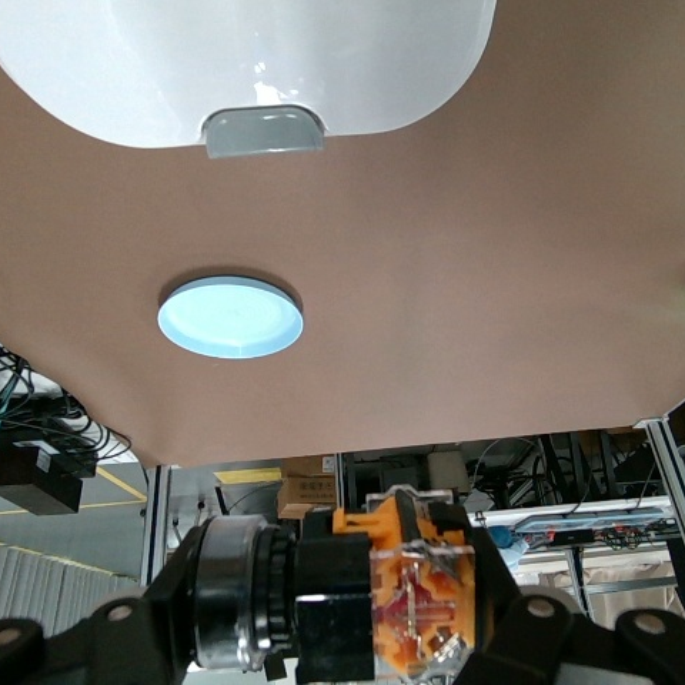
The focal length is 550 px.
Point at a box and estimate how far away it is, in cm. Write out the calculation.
Pixel: (231, 64)
Endpoints: (12, 79), (467, 79)
Size in the image = 467 - 12 = 455 px
Physical size ≈ 22.1 cm
Distance from the camera = focal length * physical size / size in the image = 550 * 22.1 / 455 = 26.7 cm
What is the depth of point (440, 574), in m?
0.126
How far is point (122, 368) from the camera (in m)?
0.839
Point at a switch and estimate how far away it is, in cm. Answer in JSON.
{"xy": [401, 591], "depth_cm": 12.6}
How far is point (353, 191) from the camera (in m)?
0.554
